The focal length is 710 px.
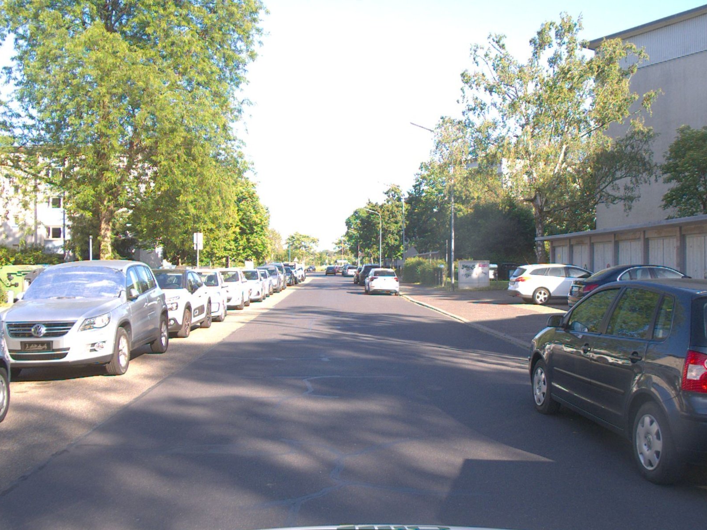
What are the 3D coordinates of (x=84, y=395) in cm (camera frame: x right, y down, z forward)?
(-330, 152, 877)

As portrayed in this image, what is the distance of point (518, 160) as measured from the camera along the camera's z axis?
37.9 metres

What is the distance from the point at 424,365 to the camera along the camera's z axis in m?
11.0

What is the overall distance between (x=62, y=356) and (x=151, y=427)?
3.45 meters

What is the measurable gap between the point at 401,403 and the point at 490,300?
23065 millimetres

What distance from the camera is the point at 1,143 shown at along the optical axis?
1488 inches

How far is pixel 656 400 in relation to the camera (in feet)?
17.6

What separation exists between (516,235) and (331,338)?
156 ft

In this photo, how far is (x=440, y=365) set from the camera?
1108cm

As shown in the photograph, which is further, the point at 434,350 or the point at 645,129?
the point at 645,129

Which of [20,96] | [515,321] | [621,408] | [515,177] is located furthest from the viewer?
[20,96]

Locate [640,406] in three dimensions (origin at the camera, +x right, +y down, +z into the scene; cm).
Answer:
(214, 101, 532)

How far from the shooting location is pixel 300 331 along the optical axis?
55.0ft

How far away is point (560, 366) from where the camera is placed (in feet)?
23.8

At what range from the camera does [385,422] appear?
7.03 m

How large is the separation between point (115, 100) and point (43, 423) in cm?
2959

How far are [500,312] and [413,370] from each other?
1402cm

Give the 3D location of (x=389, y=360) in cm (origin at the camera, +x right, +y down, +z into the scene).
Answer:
(58, 147, 1158)

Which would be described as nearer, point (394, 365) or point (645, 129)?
point (394, 365)

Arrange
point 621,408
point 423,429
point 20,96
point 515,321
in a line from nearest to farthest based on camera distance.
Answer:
point 621,408 → point 423,429 → point 515,321 → point 20,96

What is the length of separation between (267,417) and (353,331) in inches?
379

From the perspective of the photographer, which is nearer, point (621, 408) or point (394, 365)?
point (621, 408)

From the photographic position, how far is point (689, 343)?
5.01m
